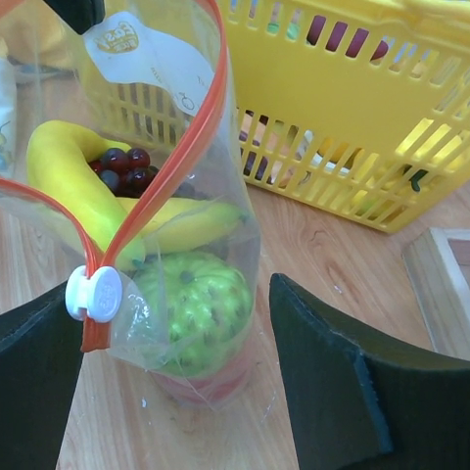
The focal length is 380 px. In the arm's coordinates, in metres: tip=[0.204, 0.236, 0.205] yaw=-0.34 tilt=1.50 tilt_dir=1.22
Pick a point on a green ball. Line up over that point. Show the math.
Green ball: at (206, 293)
Where the gripper would land: (168, 331)
Error right in the image: about 0.019 m
Error up in the image: about 0.019 m
Image right, in the arm's axes = (cos(yaw), sin(yaw)) = (cos(-0.34), sin(-0.34)) = (0.943, -0.333)
Image up, in the arm's axes = (-sin(yaw), cos(yaw)) = (0.333, 0.943)
Move = error right * image right + error up * image up = 0.019 * (0.943, -0.333) + 0.019 * (0.333, 0.943) = (0.024, 0.012) m
Target = tip + move = (0.204, 0.236) + (0.024, 0.012) = (0.228, 0.248) m
Distance to move = sqrt(0.024^2 + 0.012^2) = 0.027 m
Already lined up (within 0.02 m)? 0.027 >= 0.02, so no
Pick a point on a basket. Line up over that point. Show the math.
Basket: at (375, 103)
Where the gripper would land: (168, 331)
Error right in the image: about 0.157 m
Error up in the image: about 0.190 m
Image right, in the arm's axes = (cos(yaw), sin(yaw)) = (cos(-0.34), sin(-0.34)) = (0.943, -0.333)
Image up, in the arm's axes = (-sin(yaw), cos(yaw)) = (0.333, 0.943)
Move = error right * image right + error up * image up = 0.157 * (0.943, -0.333) + 0.190 * (0.333, 0.943) = (0.211, 0.127) m
Target = tip + move = (0.204, 0.236) + (0.211, 0.127) = (0.415, 0.363) m
Distance to move = sqrt(0.211^2 + 0.127^2) = 0.246 m
Already lined up (within 0.02 m)? 0.246 >= 0.02, so no
